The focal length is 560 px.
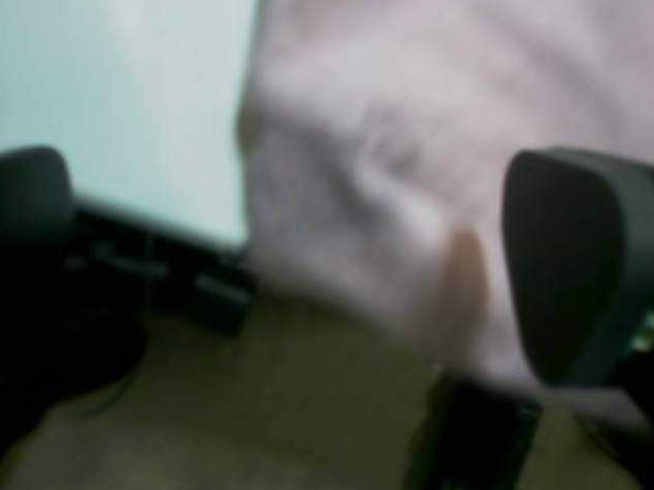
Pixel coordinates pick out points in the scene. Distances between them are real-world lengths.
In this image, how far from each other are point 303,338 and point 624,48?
75.2 cm

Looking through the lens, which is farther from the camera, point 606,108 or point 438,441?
point 438,441

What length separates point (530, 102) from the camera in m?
0.141

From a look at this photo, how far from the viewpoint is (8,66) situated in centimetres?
14.2

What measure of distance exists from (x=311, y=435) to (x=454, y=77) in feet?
2.688

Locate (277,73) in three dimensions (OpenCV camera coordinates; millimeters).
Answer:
(-12, -42, 134)

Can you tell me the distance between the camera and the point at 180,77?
142 mm

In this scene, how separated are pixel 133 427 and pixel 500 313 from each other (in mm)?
860

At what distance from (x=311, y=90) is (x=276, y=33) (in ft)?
0.060

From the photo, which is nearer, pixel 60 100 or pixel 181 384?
pixel 60 100

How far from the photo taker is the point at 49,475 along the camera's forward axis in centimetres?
88.6

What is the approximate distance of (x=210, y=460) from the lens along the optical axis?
2.908 ft

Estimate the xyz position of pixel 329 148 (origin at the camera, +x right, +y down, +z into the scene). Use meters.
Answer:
(0.000, -0.024, 0.136)

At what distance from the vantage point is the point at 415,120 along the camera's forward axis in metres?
0.135

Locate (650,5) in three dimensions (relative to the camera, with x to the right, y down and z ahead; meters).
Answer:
(0.078, -0.058, 0.138)

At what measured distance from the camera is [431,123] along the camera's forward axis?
13.6 cm

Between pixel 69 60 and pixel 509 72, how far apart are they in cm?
11.3

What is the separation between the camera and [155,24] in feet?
0.457

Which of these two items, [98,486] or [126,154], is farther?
[98,486]

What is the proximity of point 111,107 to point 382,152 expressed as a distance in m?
0.072

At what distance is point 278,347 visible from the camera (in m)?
0.860
